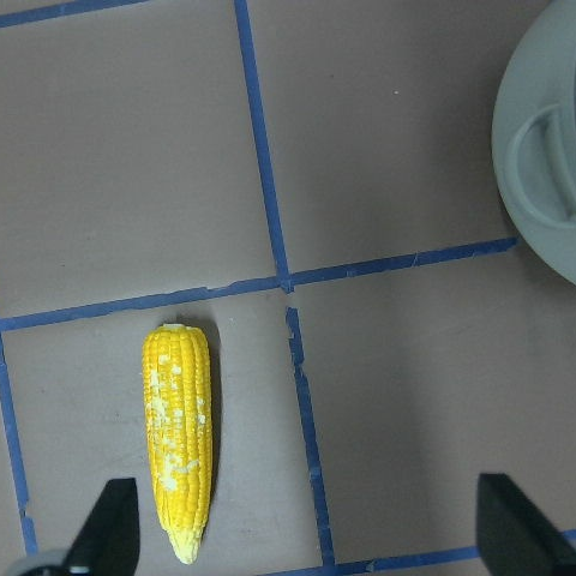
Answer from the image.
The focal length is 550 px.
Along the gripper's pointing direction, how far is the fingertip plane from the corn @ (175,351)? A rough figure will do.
Approximately 9 inches
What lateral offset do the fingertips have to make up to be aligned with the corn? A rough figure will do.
Left 3 inches
